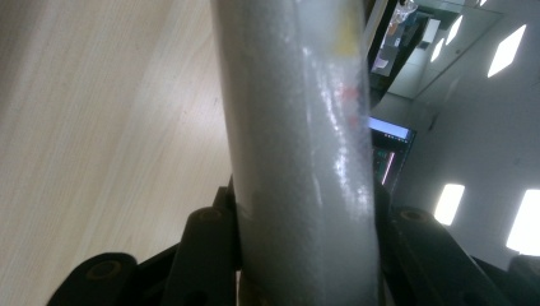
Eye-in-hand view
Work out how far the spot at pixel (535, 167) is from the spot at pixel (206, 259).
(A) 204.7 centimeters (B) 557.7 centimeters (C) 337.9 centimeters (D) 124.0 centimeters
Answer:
(C) 337.9 centimeters
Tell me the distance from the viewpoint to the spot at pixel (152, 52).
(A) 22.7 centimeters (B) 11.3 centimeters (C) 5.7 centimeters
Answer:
(A) 22.7 centimeters
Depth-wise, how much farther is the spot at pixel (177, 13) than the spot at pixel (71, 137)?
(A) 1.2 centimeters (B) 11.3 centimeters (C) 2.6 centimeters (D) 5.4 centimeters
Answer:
(D) 5.4 centimeters
